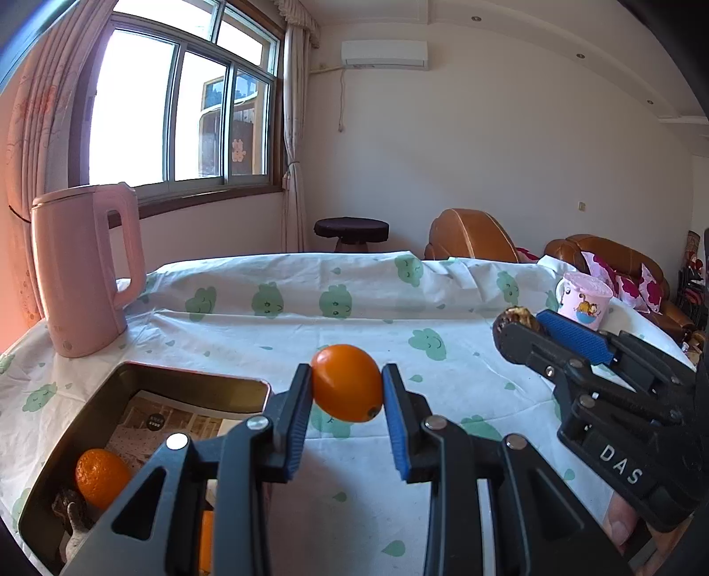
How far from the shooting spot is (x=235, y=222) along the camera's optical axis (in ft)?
5.390

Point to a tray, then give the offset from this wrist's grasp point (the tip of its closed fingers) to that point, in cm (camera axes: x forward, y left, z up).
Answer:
[186,383], offset (5.2, 12.8, -3.0)

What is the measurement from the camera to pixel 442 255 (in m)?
1.698

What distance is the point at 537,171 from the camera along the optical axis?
1.864 meters

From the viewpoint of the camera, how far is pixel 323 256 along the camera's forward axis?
0.400 metres

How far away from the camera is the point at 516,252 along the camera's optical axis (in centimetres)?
113.9

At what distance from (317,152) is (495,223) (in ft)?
5.728

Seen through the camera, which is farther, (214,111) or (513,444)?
(214,111)

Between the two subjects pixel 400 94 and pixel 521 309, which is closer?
pixel 521 309

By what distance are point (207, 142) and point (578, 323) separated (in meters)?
1.873

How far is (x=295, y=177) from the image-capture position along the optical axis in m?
2.093

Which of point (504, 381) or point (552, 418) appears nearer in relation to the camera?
point (552, 418)

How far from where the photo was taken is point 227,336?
0.292 meters

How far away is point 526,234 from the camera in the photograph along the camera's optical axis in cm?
214.3

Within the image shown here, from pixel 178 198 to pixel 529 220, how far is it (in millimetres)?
2801

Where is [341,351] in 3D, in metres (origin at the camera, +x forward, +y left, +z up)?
(0.121, 0.002, -0.021)

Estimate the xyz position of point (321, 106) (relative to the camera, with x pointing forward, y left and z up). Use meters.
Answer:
(2.054, 0.239, 1.853)

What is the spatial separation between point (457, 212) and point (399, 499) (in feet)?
4.990

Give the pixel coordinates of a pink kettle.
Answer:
[84,270]

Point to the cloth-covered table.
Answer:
(266,337)
